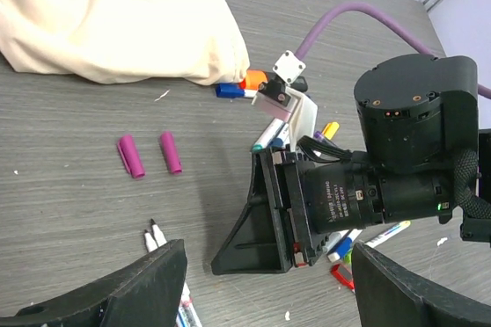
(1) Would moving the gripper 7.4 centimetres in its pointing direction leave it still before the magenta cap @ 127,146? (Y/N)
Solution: Y
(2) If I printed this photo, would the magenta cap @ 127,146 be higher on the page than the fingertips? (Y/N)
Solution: Y.
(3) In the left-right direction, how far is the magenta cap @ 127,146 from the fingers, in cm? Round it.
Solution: From here, 14 centimetres to the left.
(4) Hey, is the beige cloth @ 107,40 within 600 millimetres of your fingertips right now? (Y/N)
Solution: Y
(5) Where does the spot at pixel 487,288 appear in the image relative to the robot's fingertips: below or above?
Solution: In the image, the spot at pixel 487,288 is below the robot's fingertips.
